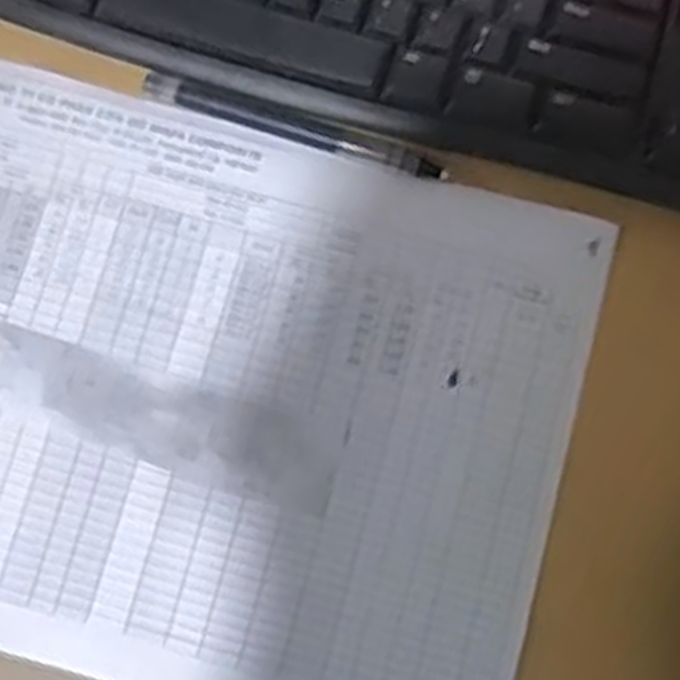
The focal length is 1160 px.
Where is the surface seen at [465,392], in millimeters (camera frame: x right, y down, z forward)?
(46, 19, 426)

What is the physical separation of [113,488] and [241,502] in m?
0.046

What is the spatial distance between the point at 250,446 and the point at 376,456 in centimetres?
4.5

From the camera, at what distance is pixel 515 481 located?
0.419 m

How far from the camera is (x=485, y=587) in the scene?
0.411 metres

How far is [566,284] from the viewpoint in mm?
434

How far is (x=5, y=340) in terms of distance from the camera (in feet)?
1.388

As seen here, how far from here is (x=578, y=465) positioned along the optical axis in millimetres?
422

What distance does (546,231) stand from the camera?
436mm

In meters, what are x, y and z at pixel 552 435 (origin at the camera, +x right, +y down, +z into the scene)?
(0.077, 0.035, 0.423)

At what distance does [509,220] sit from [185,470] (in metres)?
0.152

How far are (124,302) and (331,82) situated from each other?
113 millimetres

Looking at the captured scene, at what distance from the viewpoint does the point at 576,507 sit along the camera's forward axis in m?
0.419

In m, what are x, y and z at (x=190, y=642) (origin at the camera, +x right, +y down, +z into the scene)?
(-0.053, 0.105, 0.406)

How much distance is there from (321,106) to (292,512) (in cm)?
15.1

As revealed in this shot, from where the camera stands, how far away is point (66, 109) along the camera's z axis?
44.0 centimetres

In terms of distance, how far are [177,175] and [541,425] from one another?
0.543 feet

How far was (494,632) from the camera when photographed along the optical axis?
408mm
